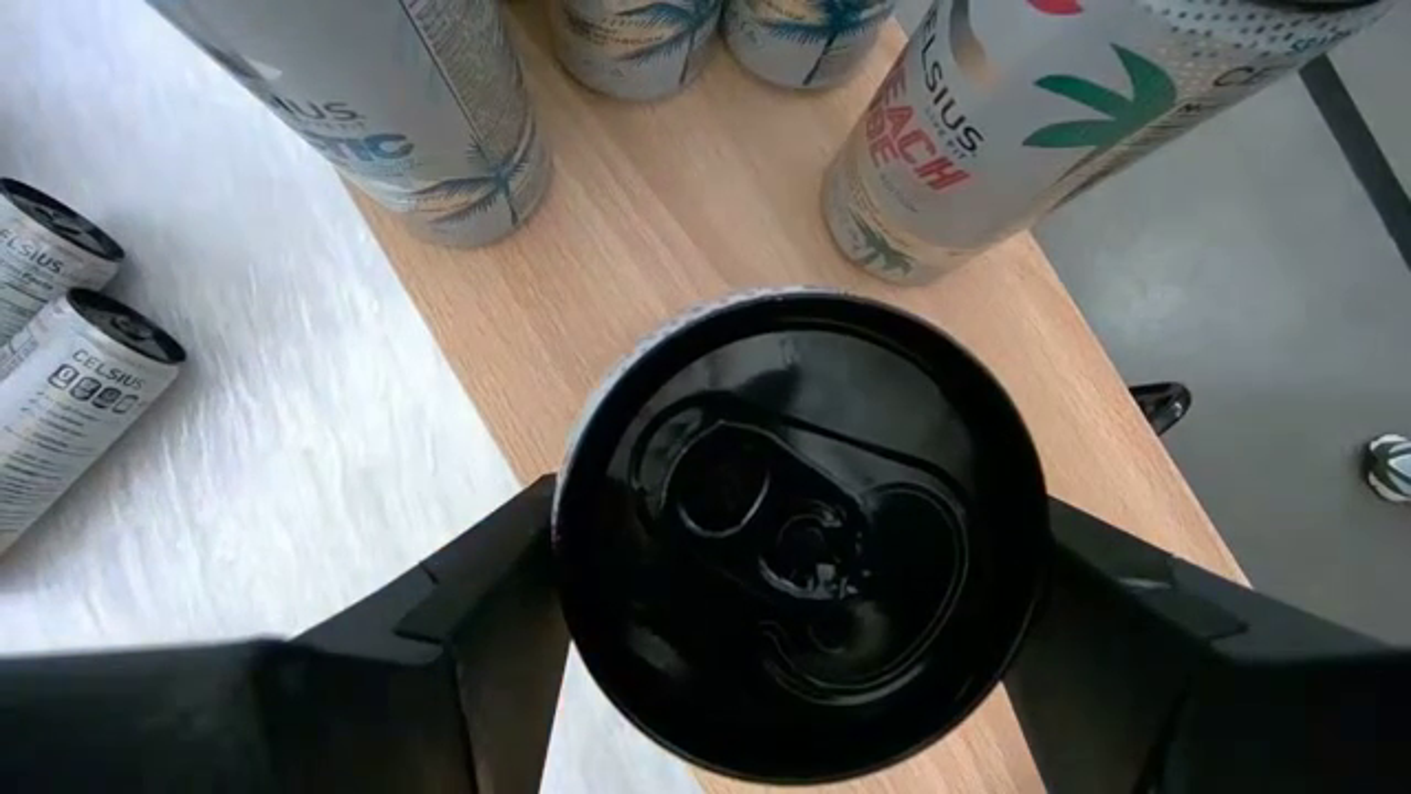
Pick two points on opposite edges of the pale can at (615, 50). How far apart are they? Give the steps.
Physical size ≈ 5.0 cm
Endpoints: (556, 50), (711, 50)
Size in pixels = 711 - 556 = 155 px
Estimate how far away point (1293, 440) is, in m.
1.446
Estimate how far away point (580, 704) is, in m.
0.368
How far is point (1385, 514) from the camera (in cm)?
145.3
